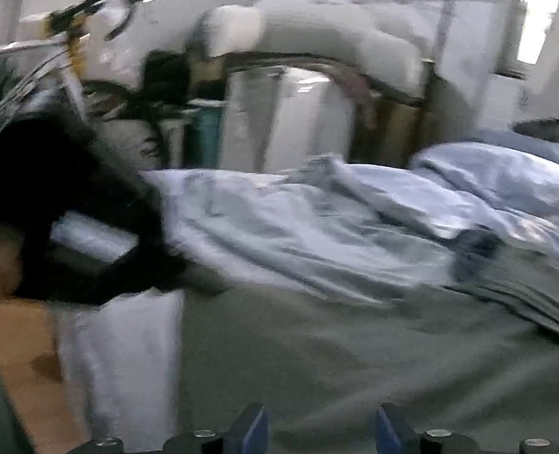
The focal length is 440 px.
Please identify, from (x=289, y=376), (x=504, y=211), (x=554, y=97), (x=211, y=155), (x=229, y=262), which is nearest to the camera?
(x=289, y=376)

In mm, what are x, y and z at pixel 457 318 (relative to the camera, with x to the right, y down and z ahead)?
(173, 86, 409)

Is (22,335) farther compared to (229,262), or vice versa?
(22,335)

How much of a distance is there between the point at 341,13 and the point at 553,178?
89.6cm

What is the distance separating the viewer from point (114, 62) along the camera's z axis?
1.666 meters

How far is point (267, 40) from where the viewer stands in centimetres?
143.9

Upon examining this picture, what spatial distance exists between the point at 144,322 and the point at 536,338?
35.2 centimetres

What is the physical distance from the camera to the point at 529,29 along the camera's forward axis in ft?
4.845

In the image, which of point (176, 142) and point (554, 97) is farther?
point (176, 142)

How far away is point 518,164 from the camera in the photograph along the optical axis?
1.103 meters

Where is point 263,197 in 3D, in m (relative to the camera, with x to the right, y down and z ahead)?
(-0.024, -0.044, 0.686)

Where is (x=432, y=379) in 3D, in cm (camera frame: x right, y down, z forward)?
(11.5, 11.2, 31.0)

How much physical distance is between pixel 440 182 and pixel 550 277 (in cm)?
80.7

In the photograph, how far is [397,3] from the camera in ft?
6.192

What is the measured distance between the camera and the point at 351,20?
1437 mm

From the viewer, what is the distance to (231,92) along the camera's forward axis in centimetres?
159.1

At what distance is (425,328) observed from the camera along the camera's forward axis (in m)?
0.396

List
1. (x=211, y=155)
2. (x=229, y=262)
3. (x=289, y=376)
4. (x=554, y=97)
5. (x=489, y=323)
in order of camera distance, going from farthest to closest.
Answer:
1. (x=211, y=155)
2. (x=554, y=97)
3. (x=229, y=262)
4. (x=489, y=323)
5. (x=289, y=376)

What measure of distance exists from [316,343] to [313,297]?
0.296 feet

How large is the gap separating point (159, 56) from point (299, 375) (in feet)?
6.071

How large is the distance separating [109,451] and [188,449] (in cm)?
1.6

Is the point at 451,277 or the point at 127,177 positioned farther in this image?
the point at 451,277

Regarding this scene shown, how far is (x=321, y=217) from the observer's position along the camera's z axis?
749mm
